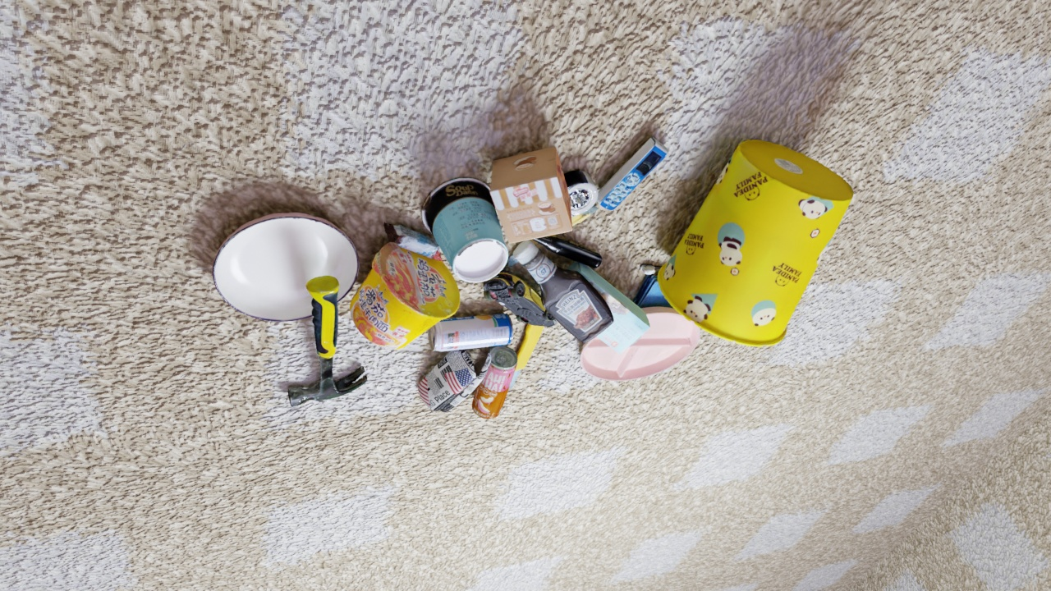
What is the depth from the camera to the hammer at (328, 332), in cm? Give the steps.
Edge pixels: (327, 275), (327, 399)
True size parallel to the image plane ≈ 18.8 cm
Apparent size = 399 - 275 = 124 px
Focal length ≈ 750 px
Depth = focal length × true size / apparent size = 750 × 18.8 / 124 = 113.7 cm
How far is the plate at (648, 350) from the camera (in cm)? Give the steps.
Edge pixels: (592, 375), (688, 319)
True size parallel to the image plane ≈ 20.8 cm
Apparent size = √((688 - 592)² + (375 - 319)²) = 111 px
Depth = focal length × true size / apparent size = 750 × 20.8 / 111 = 140.5 cm
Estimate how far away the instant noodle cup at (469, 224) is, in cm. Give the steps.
Edge pixels: (448, 180), (479, 282)
True size parallel to the image plane ≈ 14.9 cm
Apparent size = √((479 - 448)² + (282 - 180)²) = 107 px
Depth = focal length × true size / apparent size = 750 × 14.9 / 107 = 104.4 cm
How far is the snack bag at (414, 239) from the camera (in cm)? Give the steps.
Edge pixels: (384, 229), (441, 252)
True size parallel to the image plane ≈ 8.8 cm
Apparent size = √((441 - 384)² + (252 - 229)²) = 61 px
Depth = focal length × true size / apparent size = 750 × 8.8 / 61 = 108.2 cm
